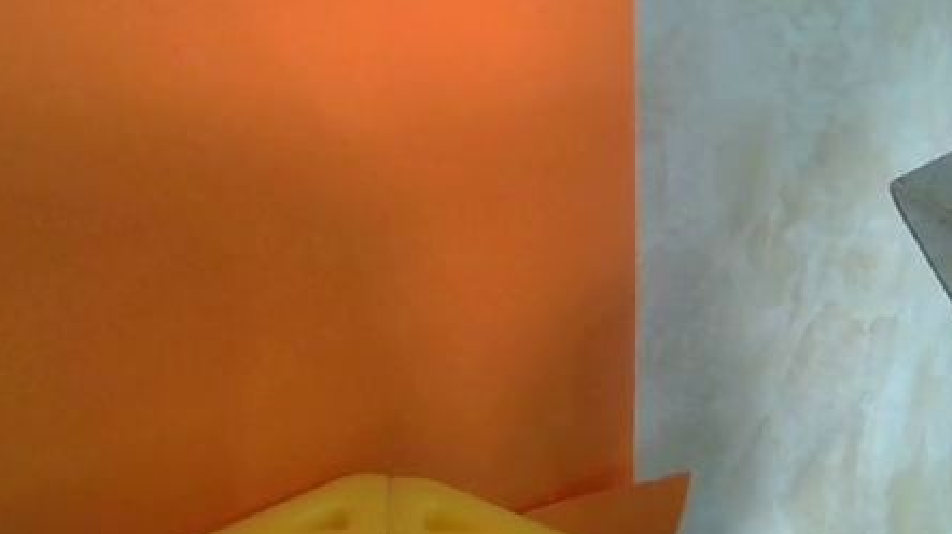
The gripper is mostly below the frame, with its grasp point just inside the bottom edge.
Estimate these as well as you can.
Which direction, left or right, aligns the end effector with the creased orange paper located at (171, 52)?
left

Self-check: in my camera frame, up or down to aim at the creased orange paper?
up

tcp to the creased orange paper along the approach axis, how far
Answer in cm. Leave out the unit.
0.6

